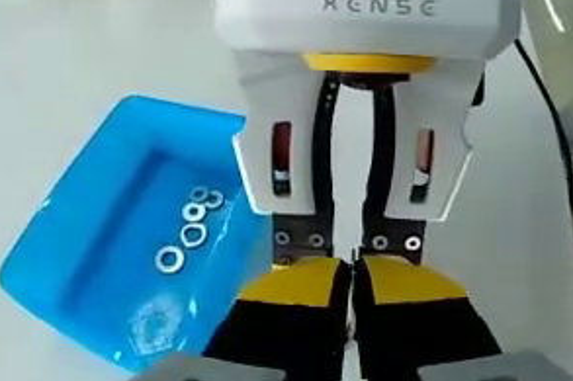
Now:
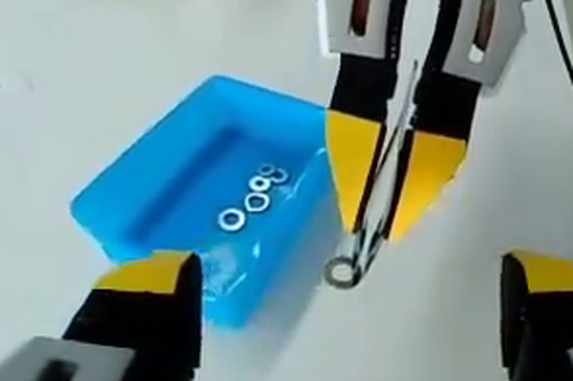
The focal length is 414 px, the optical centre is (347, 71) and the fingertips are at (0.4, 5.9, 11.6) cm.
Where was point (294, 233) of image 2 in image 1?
[236, 272]
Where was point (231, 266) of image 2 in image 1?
[177, 315]
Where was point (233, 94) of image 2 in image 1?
[152, 113]
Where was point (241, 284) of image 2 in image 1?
[188, 337]
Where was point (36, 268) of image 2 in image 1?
out of view
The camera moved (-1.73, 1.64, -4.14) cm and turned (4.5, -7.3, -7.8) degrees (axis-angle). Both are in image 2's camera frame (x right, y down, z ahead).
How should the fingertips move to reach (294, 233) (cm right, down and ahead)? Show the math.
In image 1: (236, 272)
Lens distortion: too large to triangulate
Estimated depth ≈ 25.1 cm
Right of the camera ≈ -3.4 cm
Down from the camera ≈ 10.4 cm
Offset = (right, down, depth) - fingertips = (-3.4, 10.4, 25.1) - (0.4, 5.9, 11.6) = (-3.8, 4.5, 13.5) cm
Between the fingers? no
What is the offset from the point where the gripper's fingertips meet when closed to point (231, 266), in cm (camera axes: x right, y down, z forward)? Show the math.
In image 1: (177, 315)
Lens distortion: too large to triangulate
Estimated depth ≈ 23.6 cm
Right of the camera ≈ -7.4 cm
Down from the camera ≈ 12.5 cm
Offset = (right, down, depth) - fingertips = (-7.4, 12.5, 23.6) - (0.4, 5.9, 11.6) = (-7.8, 6.6, 12.0) cm
Between the fingers? no
